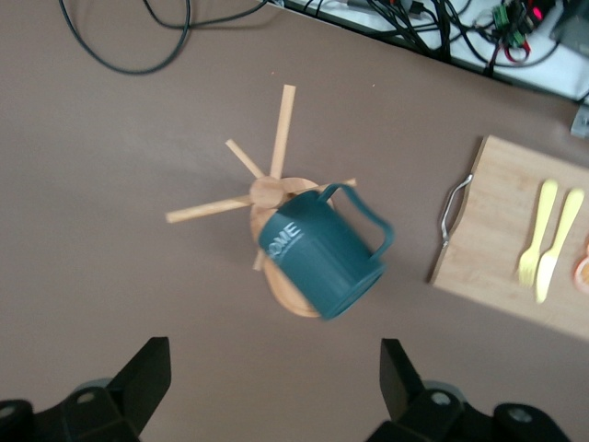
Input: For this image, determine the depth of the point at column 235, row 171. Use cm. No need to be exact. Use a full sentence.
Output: Seen from the camera, the point at column 235, row 171 lies at a depth of 55 cm.
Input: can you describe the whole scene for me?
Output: a teal mug is on a wooden mug rack in the middle of a brownish surface. to the right there's a wooden board with a yellow fork and knife on it, and a bunch of cables and electronics sit at the top. two black gripper parts poke in from the bottom.
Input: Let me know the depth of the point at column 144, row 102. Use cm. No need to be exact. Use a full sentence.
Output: As far as I can tell, the point at column 144, row 102 is 55 cm from the camera.
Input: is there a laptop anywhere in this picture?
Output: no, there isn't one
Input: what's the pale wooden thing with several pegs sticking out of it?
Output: a mug rack
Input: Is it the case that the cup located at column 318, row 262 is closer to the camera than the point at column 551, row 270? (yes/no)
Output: yes
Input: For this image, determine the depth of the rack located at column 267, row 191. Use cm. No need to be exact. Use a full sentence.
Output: The range from the camera to the rack located at column 267, row 191 is 26 cm.
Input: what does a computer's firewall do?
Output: filters network traffic to block unwanted connections
